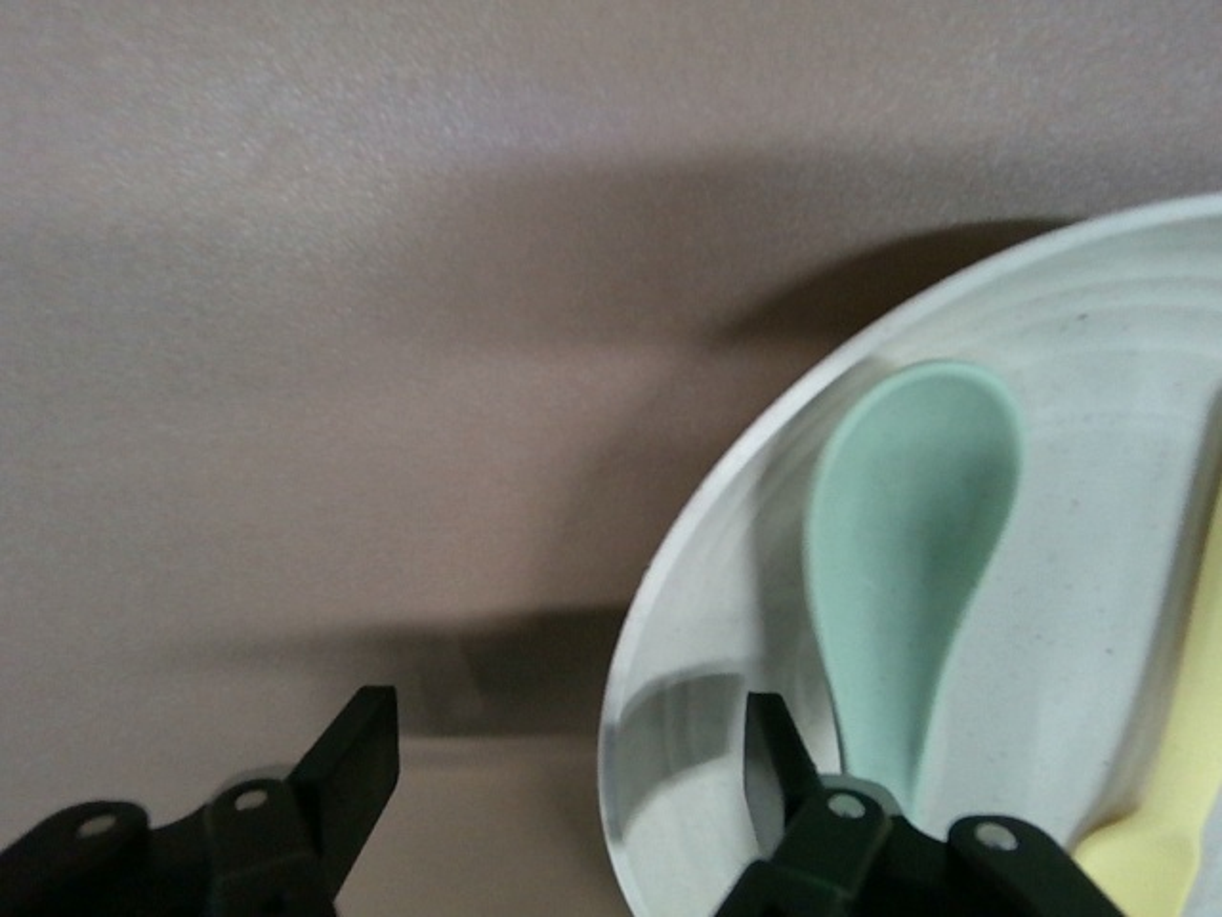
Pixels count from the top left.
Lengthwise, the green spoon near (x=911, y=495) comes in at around 71 mm.
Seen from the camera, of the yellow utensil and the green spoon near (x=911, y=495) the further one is the yellow utensil.
